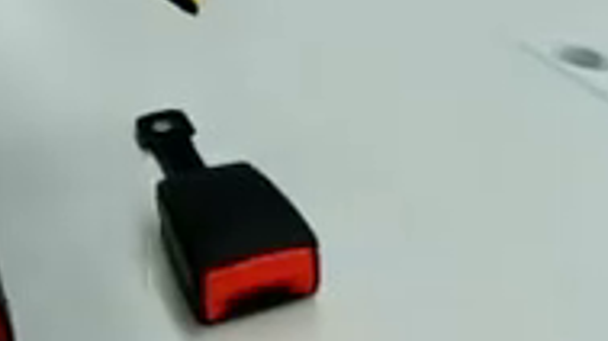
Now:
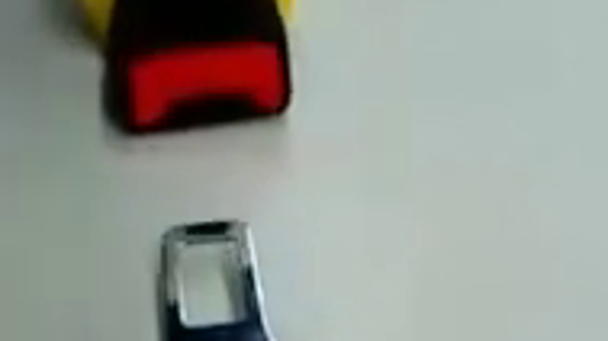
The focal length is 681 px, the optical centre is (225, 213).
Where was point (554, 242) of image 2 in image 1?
out of view
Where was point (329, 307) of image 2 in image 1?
out of view
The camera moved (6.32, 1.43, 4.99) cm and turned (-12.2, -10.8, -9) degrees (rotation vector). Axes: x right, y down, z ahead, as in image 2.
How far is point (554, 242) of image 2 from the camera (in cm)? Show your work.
Match in image 1: out of view, so can't triangulate
Depth by eye ≈ 16.7 cm
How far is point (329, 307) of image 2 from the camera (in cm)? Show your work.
Match in image 1: out of view, so can't triangulate
Depth by eye ≈ 16.0 cm
